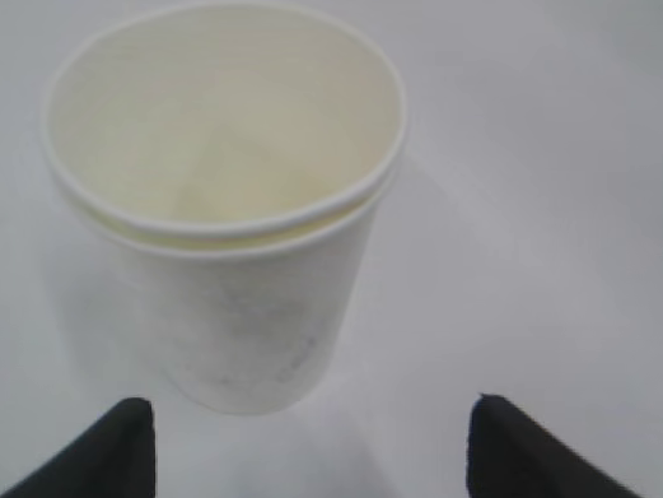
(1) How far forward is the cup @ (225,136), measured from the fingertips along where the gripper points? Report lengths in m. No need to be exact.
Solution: 0.07 m
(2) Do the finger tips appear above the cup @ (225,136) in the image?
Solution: No
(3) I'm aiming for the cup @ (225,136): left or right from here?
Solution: Left
